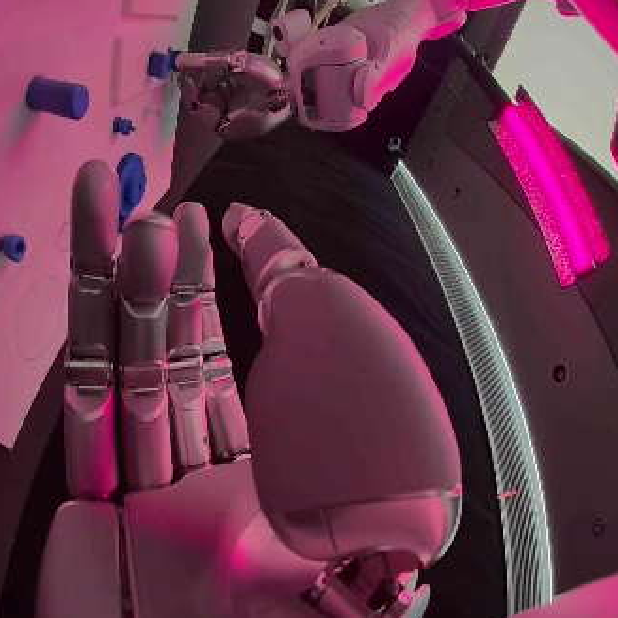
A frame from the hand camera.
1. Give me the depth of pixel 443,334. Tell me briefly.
It's roughly 1.7 m from the lens.
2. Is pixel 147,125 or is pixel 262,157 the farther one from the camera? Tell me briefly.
The farther one is pixel 262,157.
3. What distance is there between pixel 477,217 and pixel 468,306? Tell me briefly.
That's roughly 0.6 m.
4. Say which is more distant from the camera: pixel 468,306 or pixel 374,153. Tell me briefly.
Pixel 374,153 is further away.
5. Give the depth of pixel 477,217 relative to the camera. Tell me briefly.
Its depth is about 1.9 m.
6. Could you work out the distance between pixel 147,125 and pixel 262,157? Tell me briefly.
About 1.8 m.
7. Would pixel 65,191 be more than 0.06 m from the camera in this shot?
Yes
